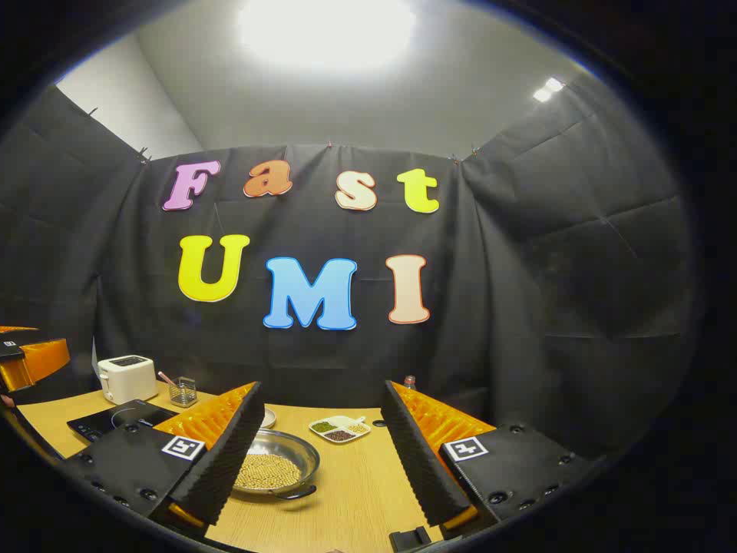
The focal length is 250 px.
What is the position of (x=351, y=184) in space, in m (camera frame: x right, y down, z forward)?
(-0.066, -0.476, 1.055)

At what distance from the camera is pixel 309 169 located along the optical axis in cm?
104.7

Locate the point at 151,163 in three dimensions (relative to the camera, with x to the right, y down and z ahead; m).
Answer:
(-1.250, -0.807, 0.886)

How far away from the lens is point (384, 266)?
0.979 metres

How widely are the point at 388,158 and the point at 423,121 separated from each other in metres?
1.656

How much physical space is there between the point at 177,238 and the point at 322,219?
662 mm

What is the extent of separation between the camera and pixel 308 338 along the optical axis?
0.879 metres

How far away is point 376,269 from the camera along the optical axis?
973mm

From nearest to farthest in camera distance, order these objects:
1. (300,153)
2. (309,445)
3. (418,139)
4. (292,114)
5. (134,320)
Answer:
(309,445) < (134,320) < (300,153) < (292,114) < (418,139)

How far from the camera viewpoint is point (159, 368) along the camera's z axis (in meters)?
0.697

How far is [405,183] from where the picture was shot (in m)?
1.089

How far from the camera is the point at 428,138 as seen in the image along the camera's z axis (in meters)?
2.367

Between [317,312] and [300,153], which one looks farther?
[300,153]

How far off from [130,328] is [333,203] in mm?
1135

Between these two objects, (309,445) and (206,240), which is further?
(206,240)

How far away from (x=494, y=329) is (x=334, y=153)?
114.9 centimetres

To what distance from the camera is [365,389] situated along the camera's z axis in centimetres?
86.7

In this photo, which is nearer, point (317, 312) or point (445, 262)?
point (317, 312)

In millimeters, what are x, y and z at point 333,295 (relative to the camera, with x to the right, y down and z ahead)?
(-131, 81, 923)

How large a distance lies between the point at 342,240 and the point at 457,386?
32.55 inches

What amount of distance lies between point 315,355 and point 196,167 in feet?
3.962

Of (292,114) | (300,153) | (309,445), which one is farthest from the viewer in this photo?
(292,114)

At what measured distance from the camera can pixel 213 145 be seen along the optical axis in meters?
2.150
